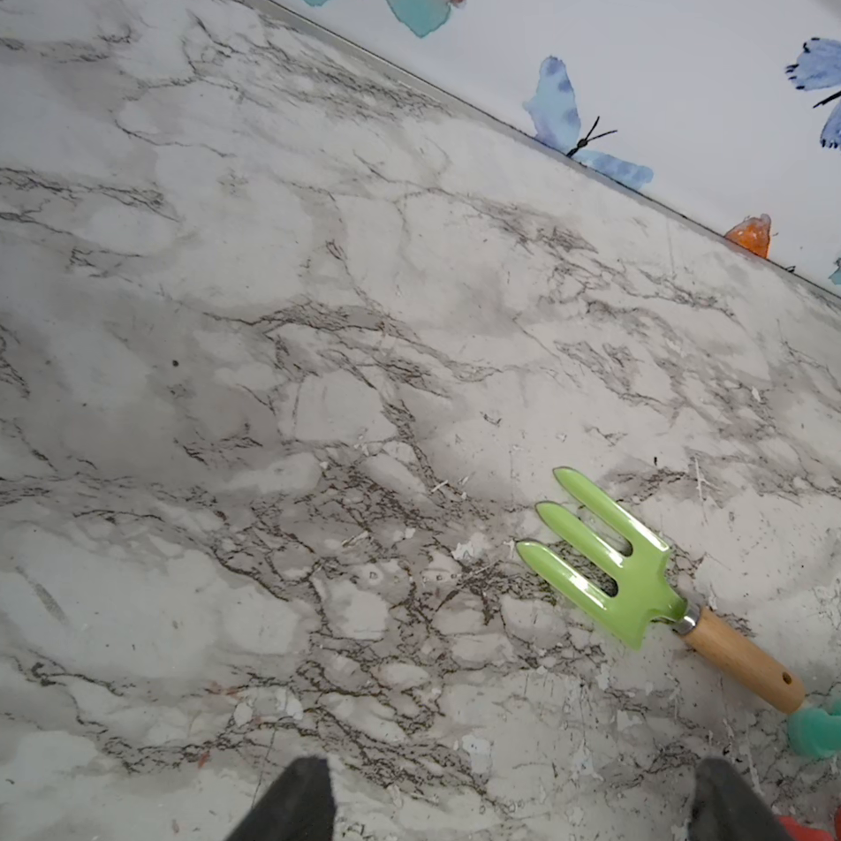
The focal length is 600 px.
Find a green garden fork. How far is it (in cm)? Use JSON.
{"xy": [647, 601], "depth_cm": 34.8}
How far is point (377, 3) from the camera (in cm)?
40.0
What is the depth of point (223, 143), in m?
0.33
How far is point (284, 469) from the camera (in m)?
0.28
